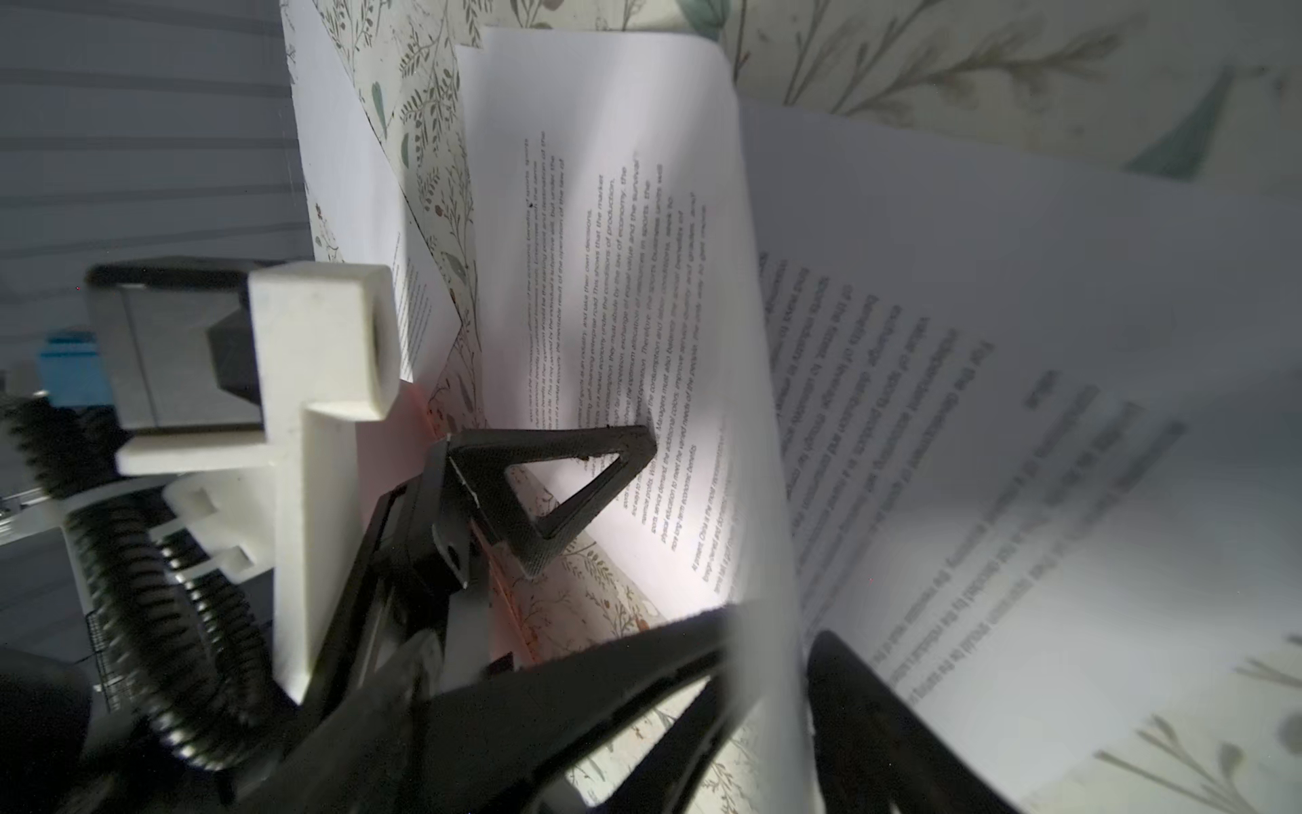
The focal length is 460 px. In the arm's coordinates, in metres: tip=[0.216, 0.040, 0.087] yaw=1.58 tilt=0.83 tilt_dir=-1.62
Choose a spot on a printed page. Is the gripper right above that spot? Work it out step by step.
Printed page: at (621, 320)
Where the gripper would land: (623, 656)
Offset right in the picture ≈ -0.086 m
Offset up in the picture ≈ 0.035 m
Picture right, in the arm's axes = (cos(yaw), sin(yaw)) = (cos(1.58), sin(1.58)) = (-0.009, 1.000)
Picture up, in the arm's axes = (-sin(yaw), cos(yaw)) = (-1.000, -0.009)
Move = offset right × picture right + offset up × picture up = -0.086 × (-0.009, 1.000) + 0.035 × (-1.000, -0.009) = (-0.034, -0.086) m
New position = tip + move = (0.216, 0.040) + (-0.034, -0.086) = (0.182, -0.046) m
Distance to move = √((-0.034)² + (-0.086)²) = 0.092 m
Lined up (within 0.02 m)? 0.092 ≥ 0.02, so no
